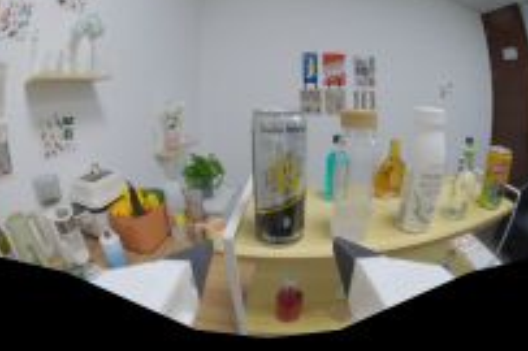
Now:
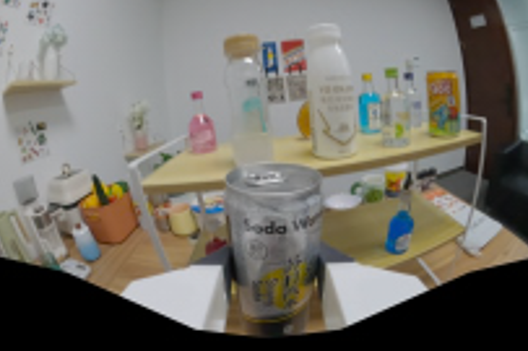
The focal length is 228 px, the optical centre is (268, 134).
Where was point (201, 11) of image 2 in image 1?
[244, 13]
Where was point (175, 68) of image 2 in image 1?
[212, 68]
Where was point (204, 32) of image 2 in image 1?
[245, 35]
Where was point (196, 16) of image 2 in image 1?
[238, 18]
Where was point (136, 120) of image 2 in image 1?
[170, 120]
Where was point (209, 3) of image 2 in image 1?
[252, 6]
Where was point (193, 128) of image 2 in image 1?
hidden
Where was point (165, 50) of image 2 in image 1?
[203, 48]
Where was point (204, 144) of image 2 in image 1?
hidden
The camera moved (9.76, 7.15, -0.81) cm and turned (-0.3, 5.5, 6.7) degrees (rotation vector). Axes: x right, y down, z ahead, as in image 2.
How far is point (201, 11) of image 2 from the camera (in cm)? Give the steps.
Match in image 1: (244, 13)
Lens distortion: too large to triangulate
Estimated depth ≈ 189.6 cm
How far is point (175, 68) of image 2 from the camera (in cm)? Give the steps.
Match in image 1: (212, 68)
Lens distortion: too large to triangulate
Estimated depth ≈ 198.0 cm
